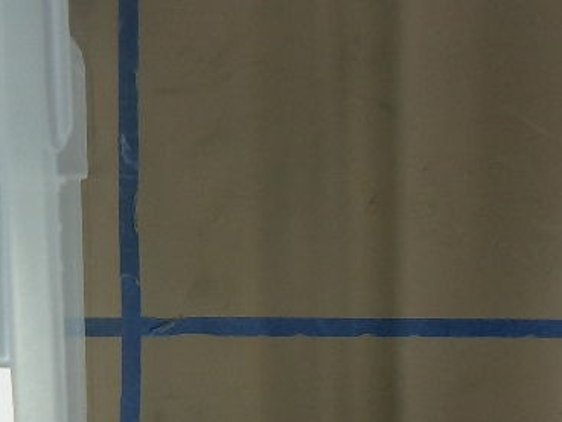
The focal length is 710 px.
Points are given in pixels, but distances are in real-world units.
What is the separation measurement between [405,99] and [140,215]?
0.148 metres

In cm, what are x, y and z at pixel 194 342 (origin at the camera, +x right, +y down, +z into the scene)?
(-4.5, 6.8, 36.6)

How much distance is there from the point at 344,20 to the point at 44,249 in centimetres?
22.6

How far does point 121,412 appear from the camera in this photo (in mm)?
366

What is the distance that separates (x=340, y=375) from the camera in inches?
14.48

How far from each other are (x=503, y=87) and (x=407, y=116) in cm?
5.2

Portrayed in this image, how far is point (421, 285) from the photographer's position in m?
0.367

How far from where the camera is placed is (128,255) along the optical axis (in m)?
0.364

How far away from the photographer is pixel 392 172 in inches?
14.37

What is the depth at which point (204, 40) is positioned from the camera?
36.1 centimetres

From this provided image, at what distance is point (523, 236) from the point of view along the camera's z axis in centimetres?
36.8

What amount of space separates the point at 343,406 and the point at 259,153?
0.139m

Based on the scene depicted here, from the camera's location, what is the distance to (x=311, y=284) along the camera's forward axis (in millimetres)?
366

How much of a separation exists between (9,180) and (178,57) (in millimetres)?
189

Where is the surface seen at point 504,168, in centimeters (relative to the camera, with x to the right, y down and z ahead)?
(11.6, -2.2, 36.6)

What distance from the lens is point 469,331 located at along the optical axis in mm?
369

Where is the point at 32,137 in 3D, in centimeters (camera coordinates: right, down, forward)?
(-6.4, -1.9, 18.4)

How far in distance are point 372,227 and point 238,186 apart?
0.237 ft
